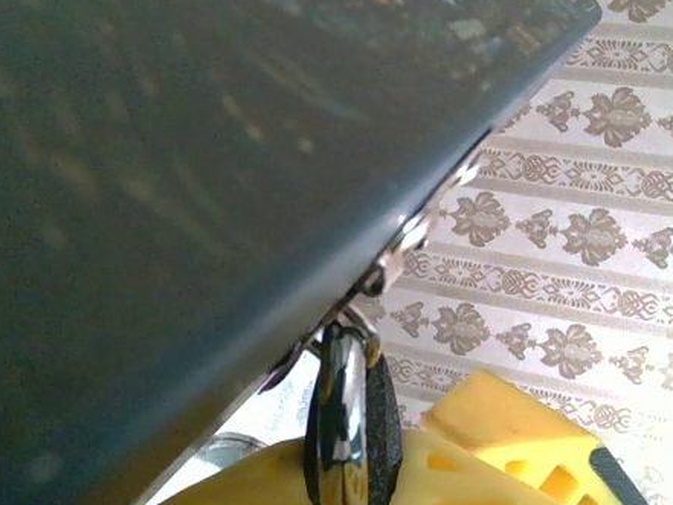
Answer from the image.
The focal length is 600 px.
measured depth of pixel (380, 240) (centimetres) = 6.7
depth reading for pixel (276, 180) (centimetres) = 6.0
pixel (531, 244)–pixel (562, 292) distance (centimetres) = 6.8
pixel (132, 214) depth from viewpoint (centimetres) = 5.3
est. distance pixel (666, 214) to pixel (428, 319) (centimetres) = 30.5
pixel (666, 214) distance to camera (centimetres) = 67.7
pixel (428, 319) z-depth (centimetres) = 76.8
